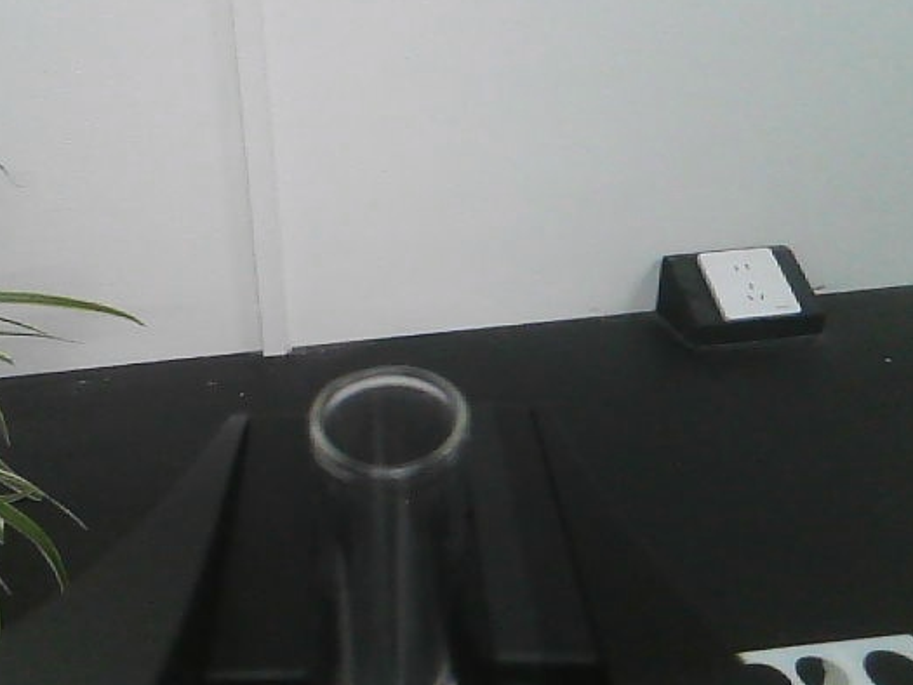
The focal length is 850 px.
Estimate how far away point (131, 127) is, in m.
0.794
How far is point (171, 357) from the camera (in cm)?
88.8
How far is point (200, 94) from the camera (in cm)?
79.5
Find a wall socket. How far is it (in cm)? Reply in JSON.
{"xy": [746, 282], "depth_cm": 92.1}
